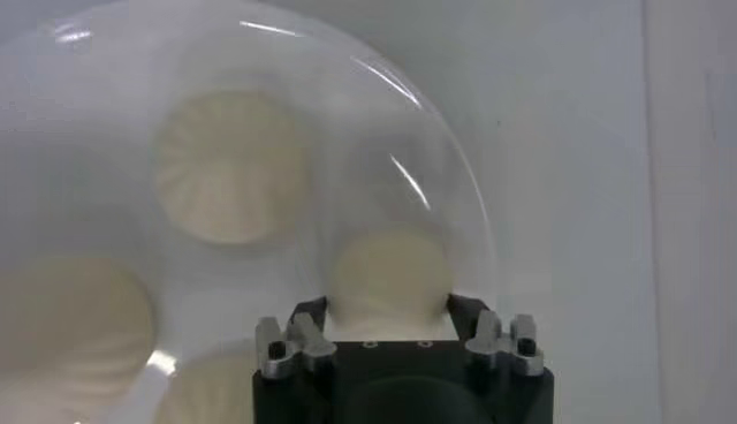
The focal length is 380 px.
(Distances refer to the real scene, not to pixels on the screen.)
1. How far is the point at <327, 135> from the point at <177, 88>? Roughly is fine.
8 centimetres
2. Quick one: the point at <622, 388> nearer the lens than the point at <173, 384>? Reply YES or NO.
NO
3. How far does the point at <409, 363> lie from the point of view of this shot? Roughly is fine.
15 centimetres
4. What's the z-distance of the point at <327, 135> from the camera? Roughly is fine.
23 centimetres
5. Range to the point at <145, 150>? Roughly is fine.
20 centimetres
